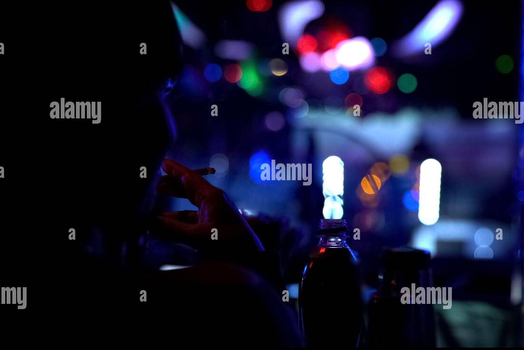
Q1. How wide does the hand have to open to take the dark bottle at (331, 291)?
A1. Something like 0.062 metres.

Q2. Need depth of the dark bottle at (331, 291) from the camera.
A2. I'd estimate 0.510 metres.

